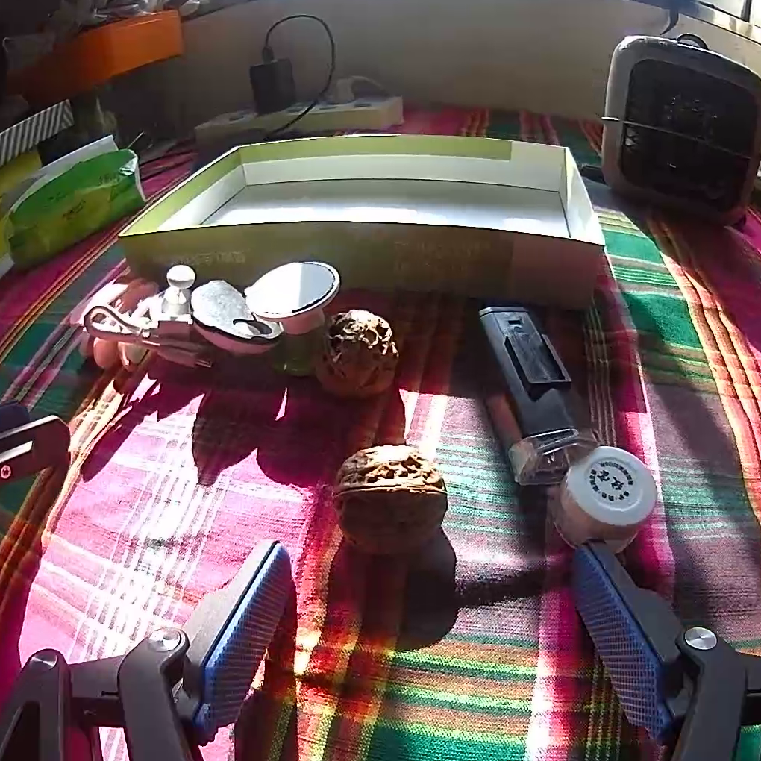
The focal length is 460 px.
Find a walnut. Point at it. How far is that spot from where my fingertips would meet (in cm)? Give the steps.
Where the fingertips would meet: at (430, 554), depth: about 12.9 cm
Walnut: at (391, 494), depth: about 11.1 cm
Ahead = object depth - fingertip depth = 11.1 - 12.9 = -1.8 cm
Right of the fingertips: about -1.0 cm
Down from the fingertips: about -2.0 cm
Total distance = sqrt(ahead^2 + right^2 + down^2) = sqrt((-1.8)^2 + (-1.0)^2 + (-2.0)^2) = 2.9 cm
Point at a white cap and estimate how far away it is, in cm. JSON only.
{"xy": [606, 498], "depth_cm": 11.5}
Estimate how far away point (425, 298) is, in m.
0.199
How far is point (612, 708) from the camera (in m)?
0.094
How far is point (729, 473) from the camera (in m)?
0.139
